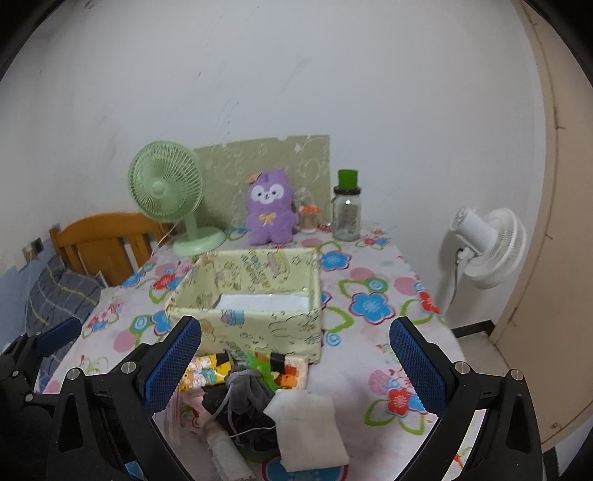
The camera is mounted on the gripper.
Input: Between the folded white cloth seen at (307, 425) and the green lid seen at (348, 179), which is further from where the shot was taken?
Output: The green lid
Input: Which is at less depth: the white floor fan seen at (489, 244) or the pale green fabric box seen at (252, 296)?
Output: The pale green fabric box
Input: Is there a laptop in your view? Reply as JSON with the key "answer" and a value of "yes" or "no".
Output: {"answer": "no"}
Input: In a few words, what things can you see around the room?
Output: Two fans, purple soft toy, jar, box, cloths, packets
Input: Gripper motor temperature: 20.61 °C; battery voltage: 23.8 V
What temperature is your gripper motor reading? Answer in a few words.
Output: 20.61 °C
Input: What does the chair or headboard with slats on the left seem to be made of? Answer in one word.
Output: Wood
Input: between the purple plush toy seen at (270, 207) and the yellow cartoon pouch seen at (202, 374) which is further from camera
Output: The purple plush toy
